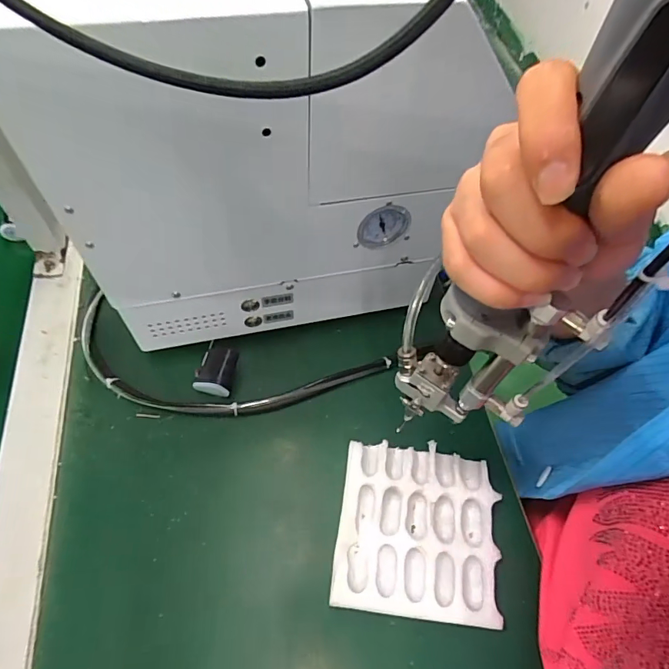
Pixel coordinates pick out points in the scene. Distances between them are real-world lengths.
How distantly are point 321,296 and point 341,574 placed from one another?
0.248 meters

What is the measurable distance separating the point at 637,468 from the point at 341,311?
29.1 cm

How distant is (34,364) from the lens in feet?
1.435

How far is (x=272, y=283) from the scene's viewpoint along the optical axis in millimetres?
402

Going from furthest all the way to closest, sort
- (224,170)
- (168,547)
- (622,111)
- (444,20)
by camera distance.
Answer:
1. (168,547)
2. (224,170)
3. (444,20)
4. (622,111)

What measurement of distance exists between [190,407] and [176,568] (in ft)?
0.453

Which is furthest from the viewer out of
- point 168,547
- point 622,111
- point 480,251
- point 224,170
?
point 168,547

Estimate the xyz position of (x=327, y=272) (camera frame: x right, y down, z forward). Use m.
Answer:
(-0.006, -0.054, 0.408)

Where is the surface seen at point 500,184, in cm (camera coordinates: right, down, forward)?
(6.2, -5.5, 17.2)

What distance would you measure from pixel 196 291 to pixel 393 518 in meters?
0.258

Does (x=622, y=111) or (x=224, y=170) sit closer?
(x=622, y=111)

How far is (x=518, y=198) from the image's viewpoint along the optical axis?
0.169 metres

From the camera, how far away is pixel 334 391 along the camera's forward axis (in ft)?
1.426

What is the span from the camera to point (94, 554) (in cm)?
33.8

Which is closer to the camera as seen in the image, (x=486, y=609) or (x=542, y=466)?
(x=486, y=609)

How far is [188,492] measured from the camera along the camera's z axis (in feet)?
1.223

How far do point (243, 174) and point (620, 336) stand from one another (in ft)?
0.882

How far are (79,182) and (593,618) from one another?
0.414 m

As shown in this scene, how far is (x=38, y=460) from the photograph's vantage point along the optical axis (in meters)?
0.382

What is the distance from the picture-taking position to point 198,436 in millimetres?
403

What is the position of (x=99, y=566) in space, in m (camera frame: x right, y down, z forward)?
(-0.187, 0.184, 0.333)

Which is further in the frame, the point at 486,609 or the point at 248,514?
the point at 248,514

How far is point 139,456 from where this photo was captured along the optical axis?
0.389m
